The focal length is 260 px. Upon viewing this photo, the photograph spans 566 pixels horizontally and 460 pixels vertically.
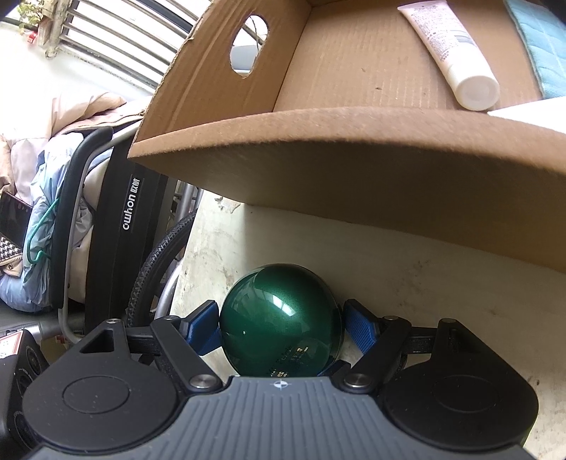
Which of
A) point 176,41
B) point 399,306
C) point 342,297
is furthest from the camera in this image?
point 176,41

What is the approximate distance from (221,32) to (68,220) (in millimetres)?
318

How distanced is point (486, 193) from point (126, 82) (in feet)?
5.393

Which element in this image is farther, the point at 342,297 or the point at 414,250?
the point at 342,297

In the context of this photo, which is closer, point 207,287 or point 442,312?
point 442,312

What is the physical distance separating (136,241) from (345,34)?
1.426ft

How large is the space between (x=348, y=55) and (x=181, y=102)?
0.154m

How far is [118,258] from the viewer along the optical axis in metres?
0.388

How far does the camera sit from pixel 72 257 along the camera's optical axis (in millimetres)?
317

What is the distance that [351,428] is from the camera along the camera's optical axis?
0.135ft

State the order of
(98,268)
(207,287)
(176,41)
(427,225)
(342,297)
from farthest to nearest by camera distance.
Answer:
(176,41) > (98,268) > (207,287) > (342,297) > (427,225)

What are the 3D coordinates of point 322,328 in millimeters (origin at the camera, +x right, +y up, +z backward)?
(17, -36, -106)

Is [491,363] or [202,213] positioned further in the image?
[202,213]

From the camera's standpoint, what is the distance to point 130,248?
15.81 inches

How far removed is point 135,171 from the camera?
15.14 inches

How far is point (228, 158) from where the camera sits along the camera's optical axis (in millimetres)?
96

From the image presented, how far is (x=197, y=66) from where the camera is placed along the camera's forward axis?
0.512ft

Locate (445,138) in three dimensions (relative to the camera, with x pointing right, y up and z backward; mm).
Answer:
(32, 21, -42)

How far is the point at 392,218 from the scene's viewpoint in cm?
12.4

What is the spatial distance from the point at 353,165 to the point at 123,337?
86mm

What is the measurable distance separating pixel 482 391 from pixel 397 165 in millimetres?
61

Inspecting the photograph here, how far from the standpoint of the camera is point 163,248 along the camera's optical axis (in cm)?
40.4

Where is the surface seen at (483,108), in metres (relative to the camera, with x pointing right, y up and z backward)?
(0.127, 0.086, -0.115)
